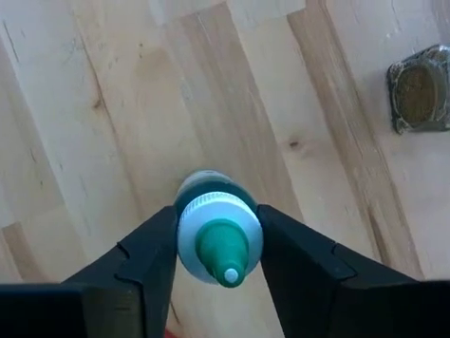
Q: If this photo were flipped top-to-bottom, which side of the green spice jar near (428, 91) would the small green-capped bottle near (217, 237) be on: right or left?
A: left
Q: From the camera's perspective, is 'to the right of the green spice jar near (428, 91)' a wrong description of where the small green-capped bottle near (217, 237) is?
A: yes
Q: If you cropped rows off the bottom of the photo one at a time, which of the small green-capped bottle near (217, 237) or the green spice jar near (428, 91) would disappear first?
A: the small green-capped bottle
